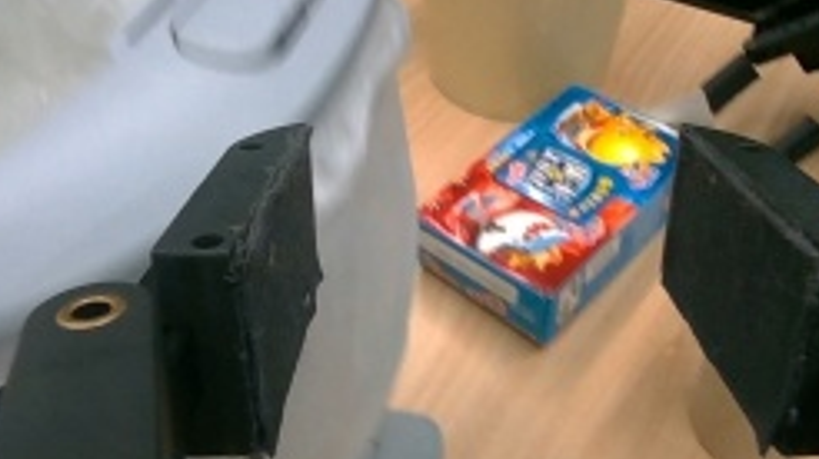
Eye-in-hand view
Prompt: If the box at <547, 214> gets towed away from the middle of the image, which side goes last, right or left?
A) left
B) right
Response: A)

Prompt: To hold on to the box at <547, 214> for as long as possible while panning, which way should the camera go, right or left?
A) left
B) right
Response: B)

